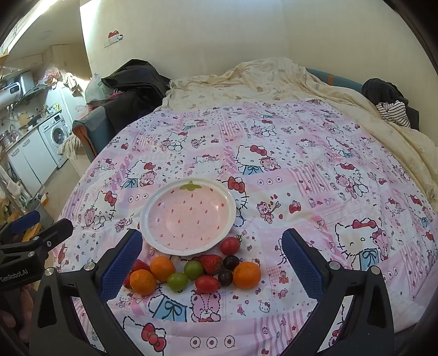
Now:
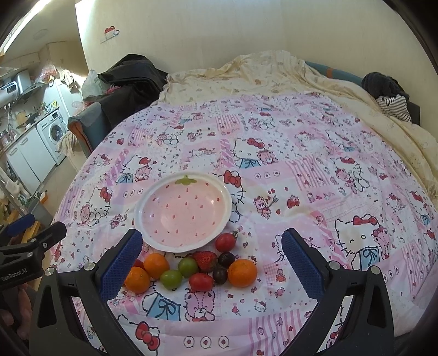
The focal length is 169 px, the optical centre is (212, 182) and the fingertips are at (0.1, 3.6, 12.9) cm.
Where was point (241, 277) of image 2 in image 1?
[245, 278]
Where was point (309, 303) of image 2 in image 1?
[311, 303]
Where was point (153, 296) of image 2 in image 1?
[159, 298]
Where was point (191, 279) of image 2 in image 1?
[197, 282]
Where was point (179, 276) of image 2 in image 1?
[185, 278]
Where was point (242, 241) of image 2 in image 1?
[246, 245]
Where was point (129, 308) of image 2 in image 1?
[136, 310]
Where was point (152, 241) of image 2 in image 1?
[158, 245]
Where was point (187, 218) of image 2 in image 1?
[192, 222]
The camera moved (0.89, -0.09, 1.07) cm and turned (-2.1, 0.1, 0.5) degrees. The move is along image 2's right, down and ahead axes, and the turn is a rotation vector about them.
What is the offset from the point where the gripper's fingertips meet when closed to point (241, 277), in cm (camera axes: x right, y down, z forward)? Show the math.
Same point in image 1: (245, 278)
Lens distortion: too large to triangulate
Depth by eye ~ 20.3 cm
Right of the camera ~ 4.0 cm
Down from the camera ~ 13.0 cm
From the fingertips = (right, down, depth) - fingertips = (4.0, 13.0, 20.3) - (0.1, 3.6, 12.9) = (3.9, 9.4, 7.4) cm
Between the fingers? no
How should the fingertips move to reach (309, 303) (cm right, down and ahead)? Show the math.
Same point in image 1: (311, 303)
Lens distortion: too large to triangulate
Depth by eye ~ 16.1 cm
Right of the camera ~ 13.7 cm
Down from the camera ~ 17.0 cm
From the fingertips = (right, down, depth) - fingertips = (13.7, 17.0, 16.1) - (0.1, 3.6, 12.9) = (13.6, 13.4, 3.2) cm
Between the fingers? no
